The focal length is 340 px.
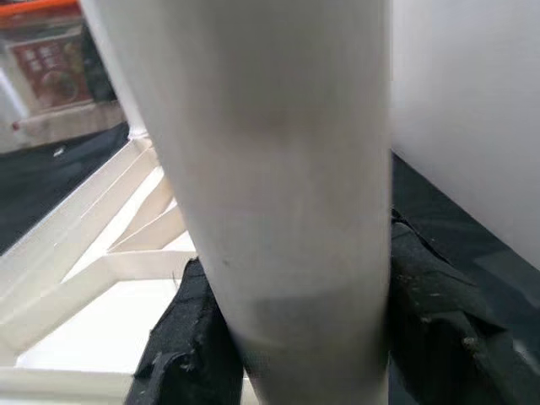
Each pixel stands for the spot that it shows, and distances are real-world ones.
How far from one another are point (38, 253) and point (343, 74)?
336 millimetres

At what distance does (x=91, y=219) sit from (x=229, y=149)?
0.349 m

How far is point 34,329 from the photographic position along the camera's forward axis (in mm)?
258

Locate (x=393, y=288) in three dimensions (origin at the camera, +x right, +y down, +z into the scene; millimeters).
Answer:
(24, 17, 66)

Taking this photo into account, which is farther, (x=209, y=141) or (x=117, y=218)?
(x=117, y=218)

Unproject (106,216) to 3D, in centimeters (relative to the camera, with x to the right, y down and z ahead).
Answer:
(-17.6, 1.9, 36.7)

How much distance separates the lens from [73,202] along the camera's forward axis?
13.76 inches

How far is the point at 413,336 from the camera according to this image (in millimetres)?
61

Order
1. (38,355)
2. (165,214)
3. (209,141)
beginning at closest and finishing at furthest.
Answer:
(209,141) → (38,355) → (165,214)

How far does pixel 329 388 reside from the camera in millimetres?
67

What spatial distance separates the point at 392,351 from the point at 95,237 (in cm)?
34.5

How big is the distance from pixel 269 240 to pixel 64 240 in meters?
0.334

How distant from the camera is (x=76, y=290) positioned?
27.5 cm

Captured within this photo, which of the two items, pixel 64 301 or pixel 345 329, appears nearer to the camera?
pixel 345 329

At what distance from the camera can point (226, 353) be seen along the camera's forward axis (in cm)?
6.7

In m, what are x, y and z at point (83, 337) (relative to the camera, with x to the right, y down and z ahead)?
(-0.137, 0.101, 0.250)

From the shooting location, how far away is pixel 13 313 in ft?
0.858

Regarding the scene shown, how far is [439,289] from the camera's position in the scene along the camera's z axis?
6.1 cm

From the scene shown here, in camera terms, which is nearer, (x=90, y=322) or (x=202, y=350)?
(x=202, y=350)

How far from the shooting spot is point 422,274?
6.5 cm

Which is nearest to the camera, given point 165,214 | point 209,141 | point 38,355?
point 209,141
